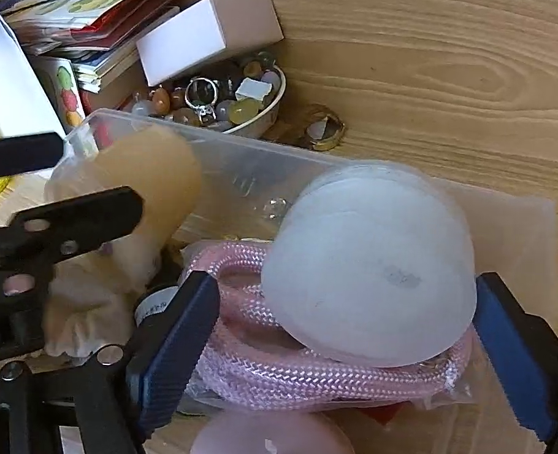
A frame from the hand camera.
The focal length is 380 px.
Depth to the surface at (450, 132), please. 0.252 metres
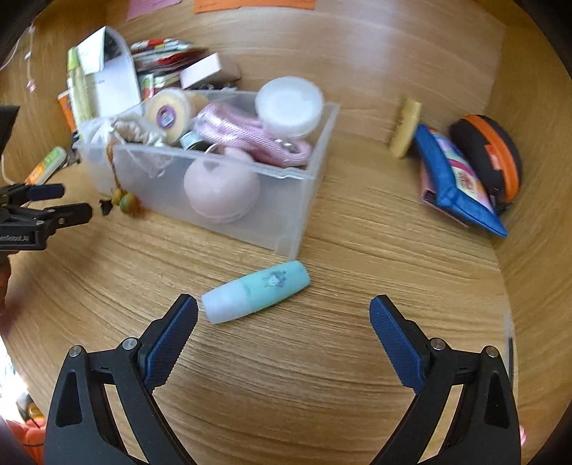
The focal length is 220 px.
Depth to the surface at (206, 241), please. 0.170 metres
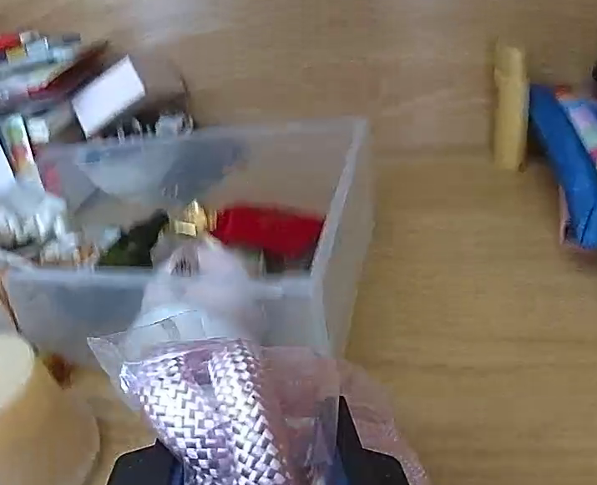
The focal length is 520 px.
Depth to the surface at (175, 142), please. 0.348 metres
